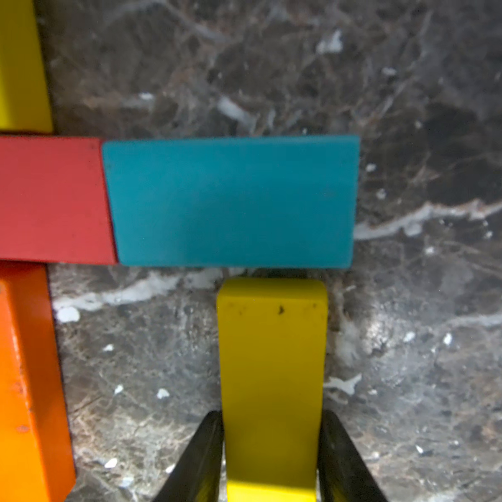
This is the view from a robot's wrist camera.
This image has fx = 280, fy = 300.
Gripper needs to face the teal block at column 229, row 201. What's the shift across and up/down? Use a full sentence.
Before approaching the teal block at column 229, row 201, the arm must first move 1.0 cm left and 6.9 cm up.
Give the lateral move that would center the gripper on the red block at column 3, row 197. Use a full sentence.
Measured left/right from the fingertips, the red block at column 3, row 197 sits 6.8 cm left.
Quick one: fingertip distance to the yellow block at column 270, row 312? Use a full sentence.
The yellow block at column 270, row 312 sits 4.2 cm from the gripper's fingertips.
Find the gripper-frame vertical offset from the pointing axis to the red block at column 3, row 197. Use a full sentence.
In the wrist view, the vertical jog that puts the tool tip in line with the red block at column 3, row 197 is 6.9 cm up.
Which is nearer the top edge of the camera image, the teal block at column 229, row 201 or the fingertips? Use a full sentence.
The teal block at column 229, row 201 is closer to the top edge than the fingertips.
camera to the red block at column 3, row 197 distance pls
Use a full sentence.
The estimated depth of the red block at column 3, row 197 from the camera is 7.1 cm.
